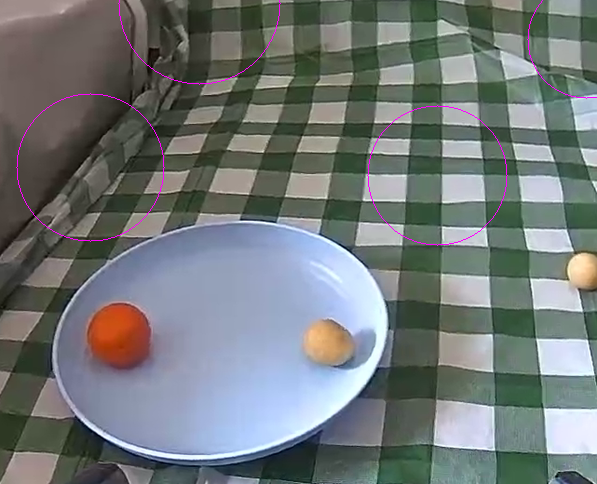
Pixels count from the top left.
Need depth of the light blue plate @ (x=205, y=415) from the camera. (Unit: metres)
0.374m.
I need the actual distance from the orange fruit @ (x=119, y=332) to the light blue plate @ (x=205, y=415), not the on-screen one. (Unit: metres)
0.073m.
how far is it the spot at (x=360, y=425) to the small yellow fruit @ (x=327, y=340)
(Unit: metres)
0.051m.
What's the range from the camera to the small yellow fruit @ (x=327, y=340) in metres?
0.385m.
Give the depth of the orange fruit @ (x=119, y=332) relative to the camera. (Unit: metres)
0.399m.
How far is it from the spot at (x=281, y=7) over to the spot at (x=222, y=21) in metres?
0.066m.
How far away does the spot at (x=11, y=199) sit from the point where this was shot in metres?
0.498m.
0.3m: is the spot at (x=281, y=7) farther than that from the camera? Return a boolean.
True
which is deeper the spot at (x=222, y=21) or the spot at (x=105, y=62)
The spot at (x=222, y=21).
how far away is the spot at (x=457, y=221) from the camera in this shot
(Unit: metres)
0.510m.
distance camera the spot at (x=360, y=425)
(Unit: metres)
0.368m.
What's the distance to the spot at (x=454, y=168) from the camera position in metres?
0.558m.
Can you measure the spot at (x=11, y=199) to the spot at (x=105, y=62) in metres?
0.167m.
